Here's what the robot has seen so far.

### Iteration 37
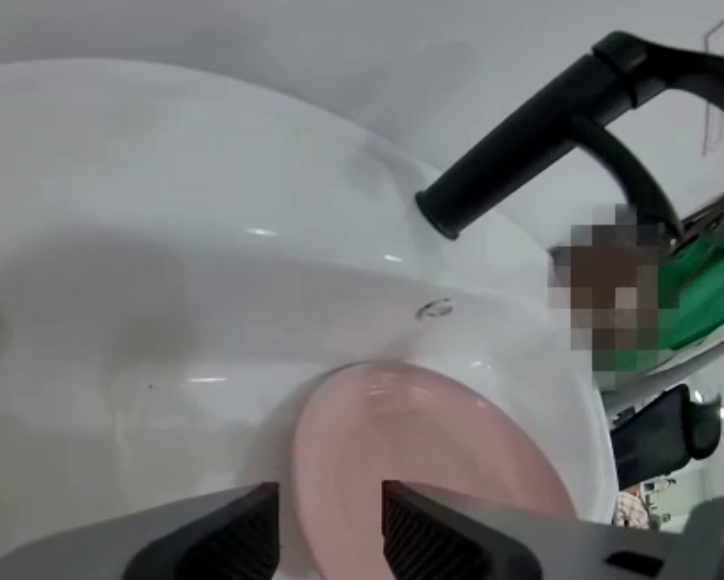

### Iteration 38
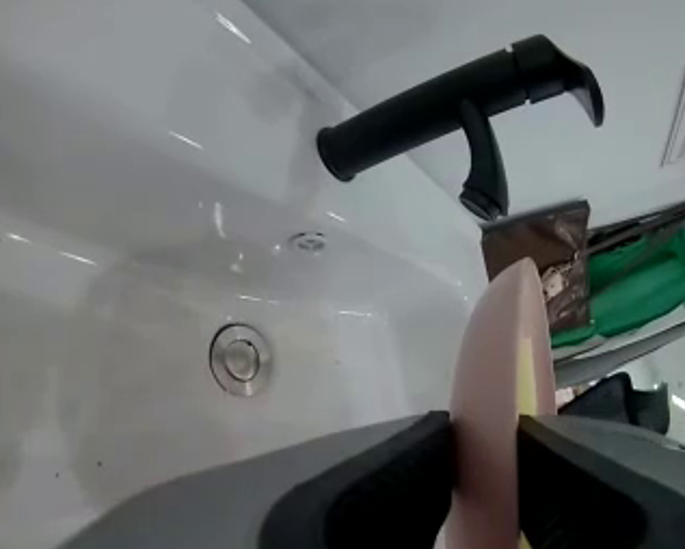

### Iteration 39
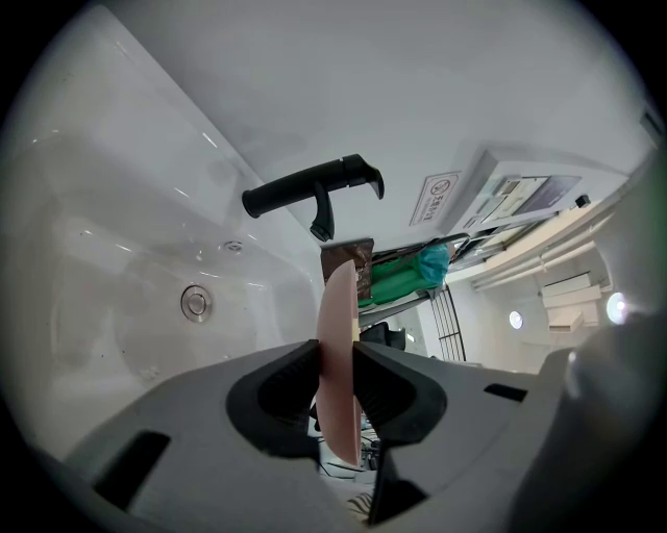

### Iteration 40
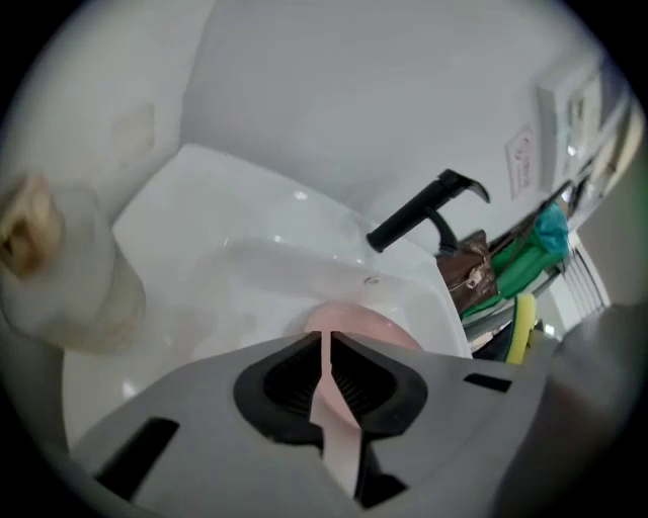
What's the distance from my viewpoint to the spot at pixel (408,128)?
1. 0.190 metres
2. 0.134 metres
1
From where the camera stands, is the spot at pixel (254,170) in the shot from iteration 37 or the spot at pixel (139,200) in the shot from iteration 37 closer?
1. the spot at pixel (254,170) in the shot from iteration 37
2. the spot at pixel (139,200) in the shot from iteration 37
2
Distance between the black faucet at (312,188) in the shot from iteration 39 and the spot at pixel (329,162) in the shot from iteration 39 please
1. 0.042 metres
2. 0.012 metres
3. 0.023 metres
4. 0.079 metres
1
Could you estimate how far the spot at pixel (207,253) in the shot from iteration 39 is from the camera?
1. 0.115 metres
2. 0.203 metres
2
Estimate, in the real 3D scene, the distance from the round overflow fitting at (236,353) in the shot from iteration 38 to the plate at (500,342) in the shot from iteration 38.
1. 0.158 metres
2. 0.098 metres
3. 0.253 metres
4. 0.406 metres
3
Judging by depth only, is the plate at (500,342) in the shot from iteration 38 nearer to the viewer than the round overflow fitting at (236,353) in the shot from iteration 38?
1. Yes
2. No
1
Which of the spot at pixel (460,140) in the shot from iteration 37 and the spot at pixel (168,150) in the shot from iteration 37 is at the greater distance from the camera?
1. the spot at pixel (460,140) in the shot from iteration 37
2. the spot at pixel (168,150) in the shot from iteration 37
1
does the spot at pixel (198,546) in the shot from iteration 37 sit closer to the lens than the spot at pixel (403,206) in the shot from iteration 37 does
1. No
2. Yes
2
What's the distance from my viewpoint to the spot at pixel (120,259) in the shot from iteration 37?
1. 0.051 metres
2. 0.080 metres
2
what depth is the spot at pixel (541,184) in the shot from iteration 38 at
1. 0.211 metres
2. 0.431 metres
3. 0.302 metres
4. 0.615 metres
2
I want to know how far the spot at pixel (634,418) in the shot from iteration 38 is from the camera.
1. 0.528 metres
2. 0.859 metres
2
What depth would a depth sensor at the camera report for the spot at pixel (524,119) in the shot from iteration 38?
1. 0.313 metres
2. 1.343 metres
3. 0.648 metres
1
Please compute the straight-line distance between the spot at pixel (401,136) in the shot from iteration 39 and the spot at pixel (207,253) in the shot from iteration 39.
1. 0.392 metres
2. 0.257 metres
1
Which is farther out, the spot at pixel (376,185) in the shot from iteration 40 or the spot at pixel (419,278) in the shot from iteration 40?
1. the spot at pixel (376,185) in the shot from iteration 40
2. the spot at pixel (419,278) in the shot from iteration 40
2
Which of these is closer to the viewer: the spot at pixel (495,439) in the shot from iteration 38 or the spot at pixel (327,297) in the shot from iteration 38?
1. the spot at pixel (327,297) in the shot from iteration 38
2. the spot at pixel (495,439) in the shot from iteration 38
2
